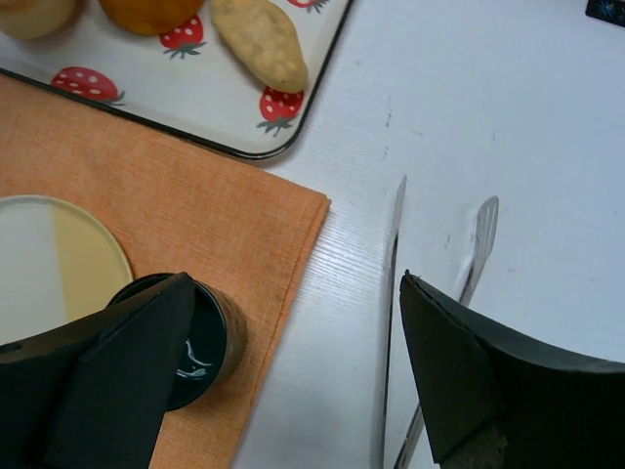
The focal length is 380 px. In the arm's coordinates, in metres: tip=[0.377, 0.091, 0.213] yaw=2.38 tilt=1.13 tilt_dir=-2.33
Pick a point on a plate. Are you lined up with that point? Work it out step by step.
Plate: at (65, 266)
Going straight down, the gripper lands at: (303, 312)
Offset right in the picture ≈ -0.209 m
Offset up in the picture ≈ 0.035 m
Picture right, in the arm's axes = (cos(yaw), sin(yaw)) = (cos(2.38), sin(2.38)) = (-0.724, 0.690)
Picture up, in the arm's axes = (-sin(yaw), cos(yaw)) = (-0.690, -0.724)
Move = offset right × picture right + offset up × picture up = -0.209 × (-0.724, 0.690) + 0.035 × (-0.690, -0.724) = (0.127, -0.170) m
New position = tip + move = (0.377, 0.091) + (0.127, -0.170) = (0.504, -0.079) m
Length of the move = √(0.127² + (-0.170)²) = 0.212 m
Lined up (within 0.02 m)? 0.212 ≥ 0.02, so no
